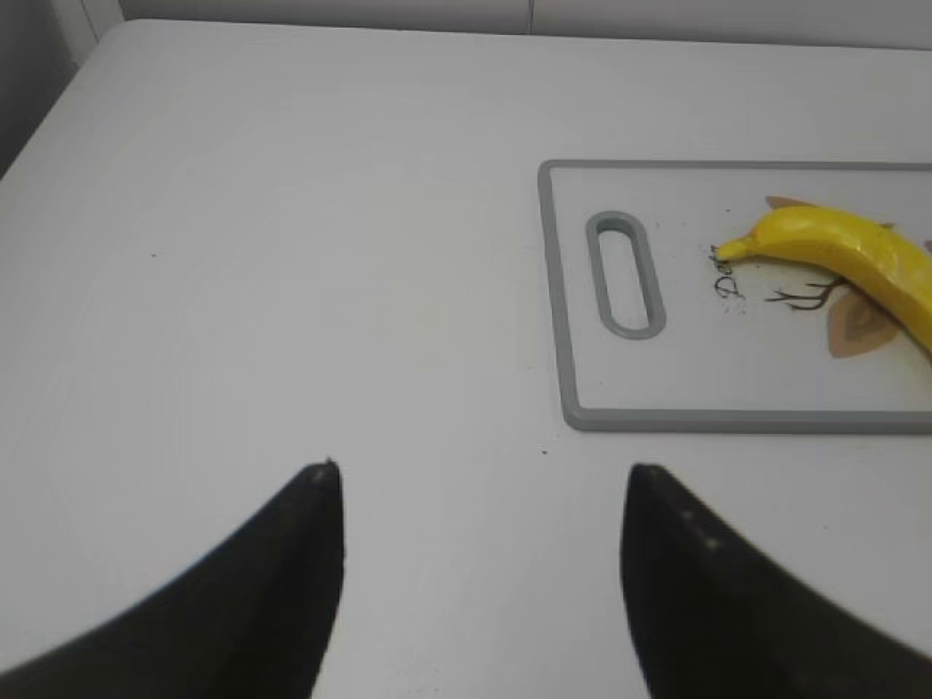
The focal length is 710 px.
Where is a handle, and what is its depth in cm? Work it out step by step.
Pixel: (619, 222)
Edges: (595, 282), (654, 268)
Apparent span = sqrt((654 - 595)^2 + (282 - 268)^2) = 61 px
True span: about 4.1 cm
Distance = focal length * true span / apparent span = 710 * 4.1 / 61 = 47.7 cm
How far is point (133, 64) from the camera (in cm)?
61.1
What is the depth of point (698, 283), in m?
0.453
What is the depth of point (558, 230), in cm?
48.2
